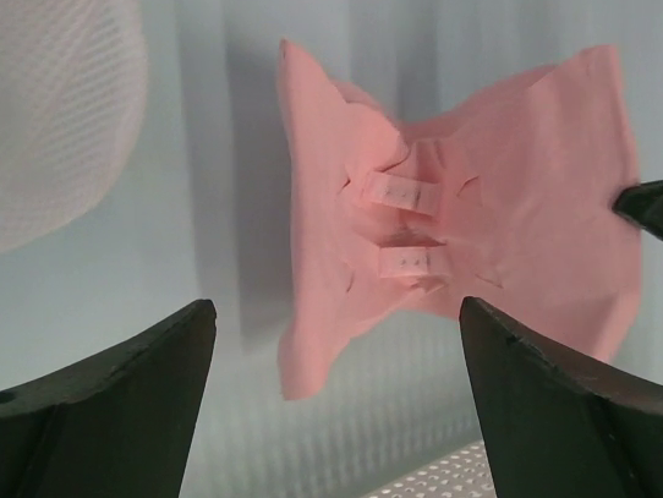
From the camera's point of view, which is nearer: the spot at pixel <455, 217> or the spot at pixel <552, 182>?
From the camera's viewpoint, the closer of the spot at pixel <455, 217> and the spot at pixel <552, 182> is the spot at pixel <552, 182>.
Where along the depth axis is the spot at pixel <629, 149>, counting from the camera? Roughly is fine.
The spot at pixel <629, 149> appears at a camera distance of 23 cm.
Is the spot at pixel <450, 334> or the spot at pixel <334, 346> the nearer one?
Between the spot at pixel <334, 346> and the spot at pixel <450, 334>, the nearer to the camera turns out to be the spot at pixel <334, 346>.
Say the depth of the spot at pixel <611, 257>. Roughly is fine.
From where the picture was taken, the spot at pixel <611, 257> is about 24 cm away.
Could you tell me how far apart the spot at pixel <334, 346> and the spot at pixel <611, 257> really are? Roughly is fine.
The straight-line distance between the spot at pixel <334, 346> and the spot at pixel <611, 257> is 15 cm.
